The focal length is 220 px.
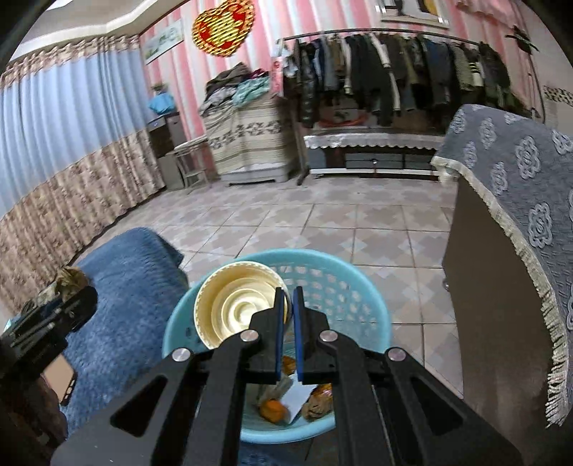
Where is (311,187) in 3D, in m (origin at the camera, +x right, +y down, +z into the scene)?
(0.199, -0.396, 1.806)

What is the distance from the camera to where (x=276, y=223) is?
4.602 ft

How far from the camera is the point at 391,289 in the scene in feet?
2.626

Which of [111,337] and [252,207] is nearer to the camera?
[111,337]

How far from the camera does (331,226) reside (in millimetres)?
1261

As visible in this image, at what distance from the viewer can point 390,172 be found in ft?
5.517

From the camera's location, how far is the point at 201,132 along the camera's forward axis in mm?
2417

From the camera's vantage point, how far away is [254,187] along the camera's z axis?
2052mm

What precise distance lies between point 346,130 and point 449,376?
74.08 inches

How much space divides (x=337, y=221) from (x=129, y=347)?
121.9 centimetres

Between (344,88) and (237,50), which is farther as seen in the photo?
(237,50)

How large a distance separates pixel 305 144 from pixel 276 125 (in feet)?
0.992

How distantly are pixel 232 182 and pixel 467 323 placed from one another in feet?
7.199

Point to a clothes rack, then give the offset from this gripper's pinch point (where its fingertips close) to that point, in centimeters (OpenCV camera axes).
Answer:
[393,79], offset (74.9, -113.7, 101.6)

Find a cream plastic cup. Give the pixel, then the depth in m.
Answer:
[236,304], 0.132 m

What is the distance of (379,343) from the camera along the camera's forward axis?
17.5 cm

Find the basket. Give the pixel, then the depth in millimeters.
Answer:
(362, 290), 234 millimeters

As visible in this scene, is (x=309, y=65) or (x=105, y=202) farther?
(x=105, y=202)

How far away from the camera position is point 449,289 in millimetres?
648

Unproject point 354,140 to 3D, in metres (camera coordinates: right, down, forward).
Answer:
(0.547, -0.781, 1.657)

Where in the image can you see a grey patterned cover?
(519, 215)
